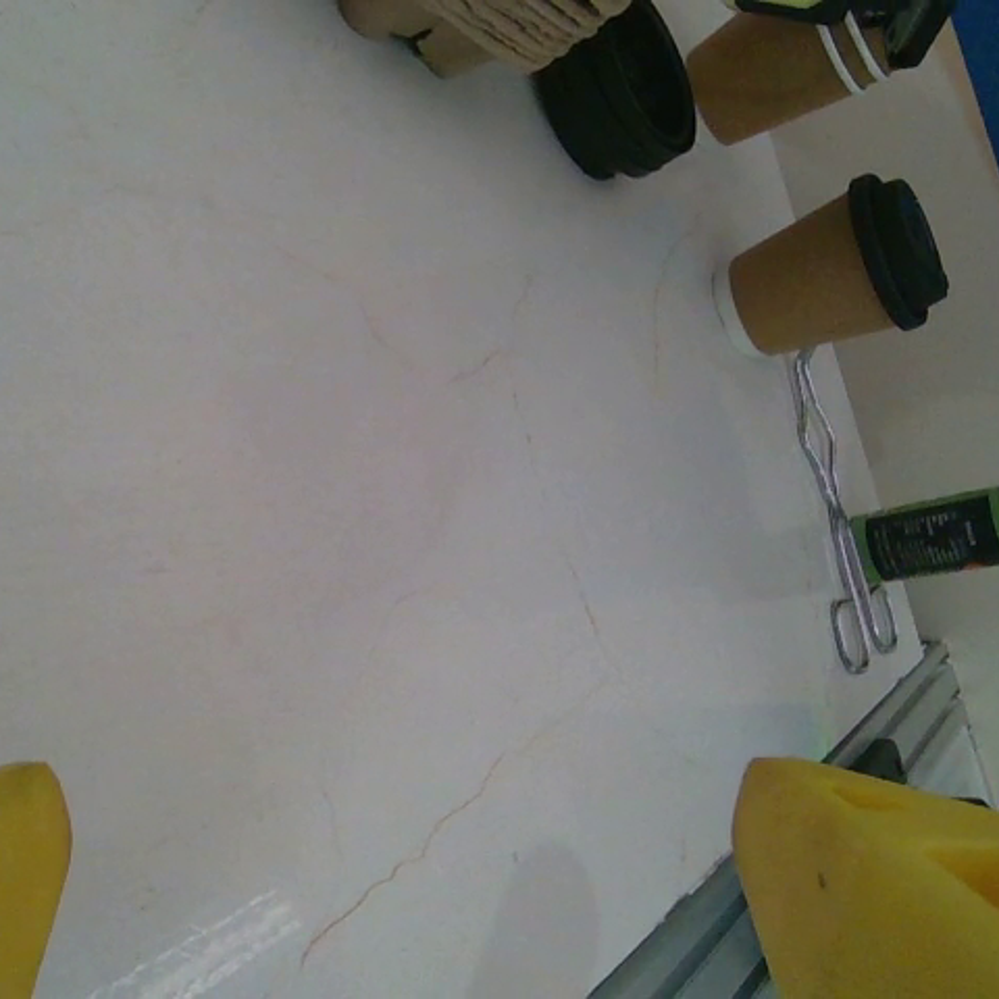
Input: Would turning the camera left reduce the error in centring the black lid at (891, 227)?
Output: no
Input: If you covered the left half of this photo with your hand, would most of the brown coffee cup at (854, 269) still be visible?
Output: yes
